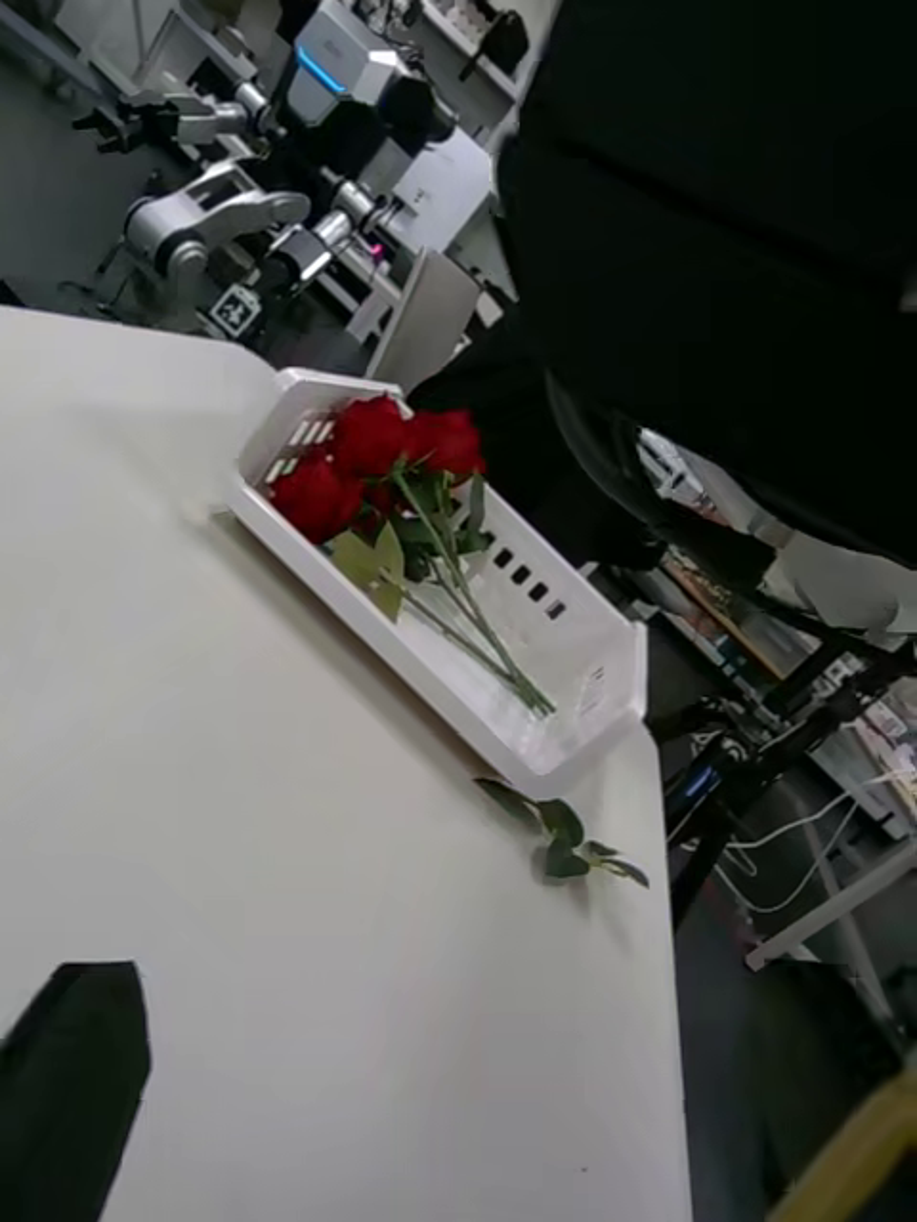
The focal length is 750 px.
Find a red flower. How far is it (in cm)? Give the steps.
Location: (316, 499)
Endpoints: (294, 471), (347, 524)
Size in the image = sqrt((347 - 294)^2 + (524 - 471)^2) = 75 px
True size ≈ 6.0 cm
Depth = focal length * true size / size in the image = 750 * 6.0 / 75 = 60.0 cm
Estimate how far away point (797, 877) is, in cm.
304.7
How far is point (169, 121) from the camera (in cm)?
180.2
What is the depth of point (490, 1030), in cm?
38.2
